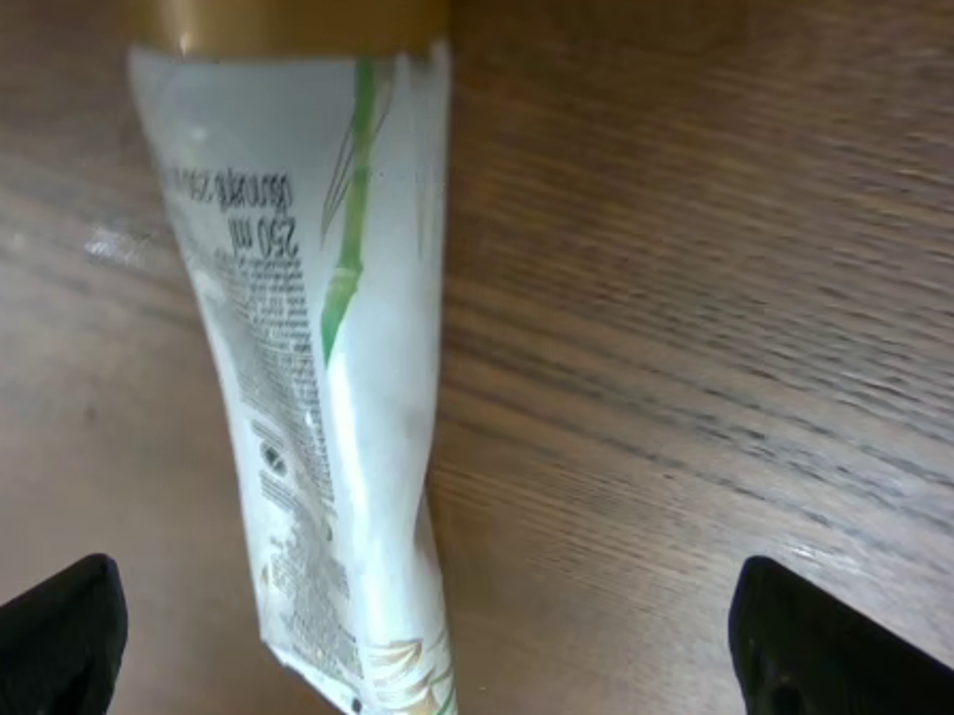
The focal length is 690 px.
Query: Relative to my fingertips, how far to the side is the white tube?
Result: 17 mm to the left
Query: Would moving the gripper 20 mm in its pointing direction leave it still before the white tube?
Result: yes
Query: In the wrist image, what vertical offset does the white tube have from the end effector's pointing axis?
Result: 56 mm up
